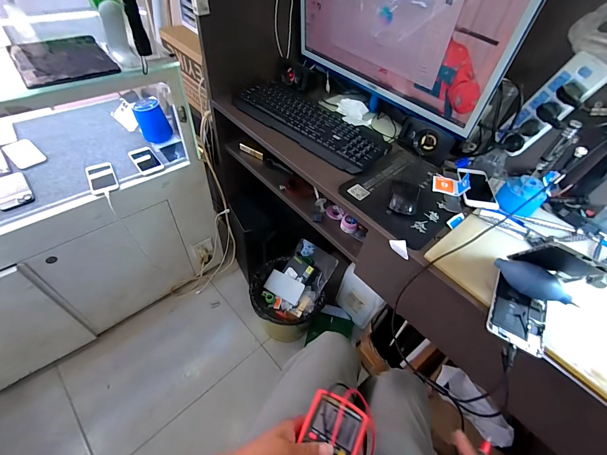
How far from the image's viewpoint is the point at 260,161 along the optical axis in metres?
0.897

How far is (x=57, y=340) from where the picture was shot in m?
0.951

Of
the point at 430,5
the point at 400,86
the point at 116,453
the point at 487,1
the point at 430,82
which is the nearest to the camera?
the point at 487,1

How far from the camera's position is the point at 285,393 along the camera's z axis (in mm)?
583

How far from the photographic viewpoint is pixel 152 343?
1.083 m

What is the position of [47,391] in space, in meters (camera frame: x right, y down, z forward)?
(-0.840, 0.540, 0.961)

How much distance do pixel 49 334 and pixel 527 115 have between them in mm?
1420

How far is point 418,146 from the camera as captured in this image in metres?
0.711

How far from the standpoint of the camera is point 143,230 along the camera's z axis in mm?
945

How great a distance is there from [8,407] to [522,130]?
1.615 meters

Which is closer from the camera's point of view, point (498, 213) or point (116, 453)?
point (498, 213)

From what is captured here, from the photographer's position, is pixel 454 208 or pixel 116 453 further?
pixel 116 453

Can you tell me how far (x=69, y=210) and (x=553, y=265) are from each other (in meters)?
1.043

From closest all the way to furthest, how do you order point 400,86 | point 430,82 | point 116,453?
point 430,82, point 400,86, point 116,453

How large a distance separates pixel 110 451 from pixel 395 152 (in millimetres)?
1221

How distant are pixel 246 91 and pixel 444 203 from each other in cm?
59.4

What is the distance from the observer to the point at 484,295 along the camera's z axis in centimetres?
47.3

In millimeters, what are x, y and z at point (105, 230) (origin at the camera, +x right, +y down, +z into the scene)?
(-582, 8, 861)

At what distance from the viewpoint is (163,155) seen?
0.928m

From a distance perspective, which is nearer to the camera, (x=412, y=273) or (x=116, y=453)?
(x=412, y=273)

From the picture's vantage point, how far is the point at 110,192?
2.595ft

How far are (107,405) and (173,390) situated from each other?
0.696 ft

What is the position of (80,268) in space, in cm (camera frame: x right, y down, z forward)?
(-66.8, 12.4, 87.9)
